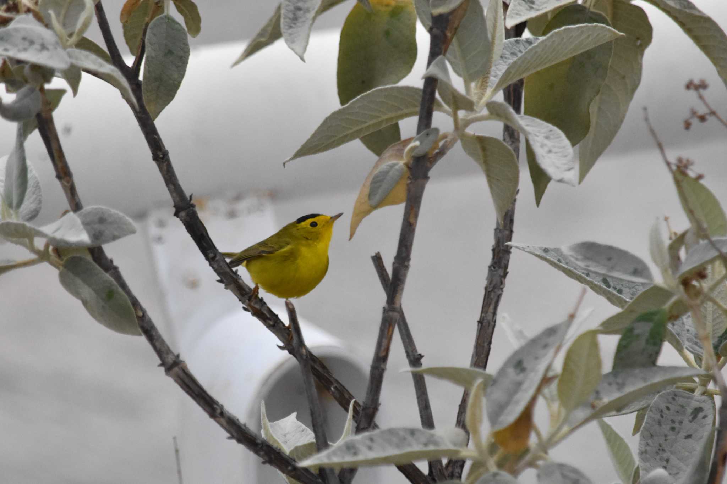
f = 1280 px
Looking at this photo, what's the depth of the green leaf seen at (566, 88)?
Answer: 897 millimetres
What distance separates pixel (540, 98) from the camera?
Answer: 902 millimetres
Which is closer: the yellowing leaf seen at (392, 193), the silvery green leaf seen at (391, 448)?
Answer: The silvery green leaf
distance from the green leaf seen at (566, 88) to the silvery green leaf seen at (391, 448)?
Answer: 307 millimetres
Camera-to-pixel (534, 350) range?
Answer: 728 millimetres
Depth of pixel (378, 77) from the viewer?
Answer: 909 millimetres
What's the z-distance of pixel (466, 28) from the camera?
Answer: 802 millimetres
